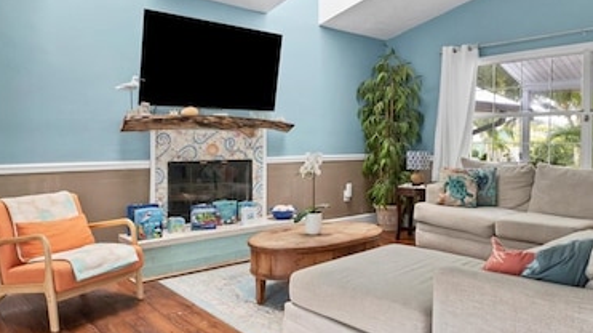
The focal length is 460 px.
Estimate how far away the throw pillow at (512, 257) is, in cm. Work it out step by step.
Edge pixels: (490, 245), (534, 258)
True size ≈ 16.3 cm
Size in the image = √((534 - 490)² + (258 - 245)²) = 46 px
Distance from the camera = focal length · true size / size in the image = 460 · 16.3 / 46 = 163.0 cm
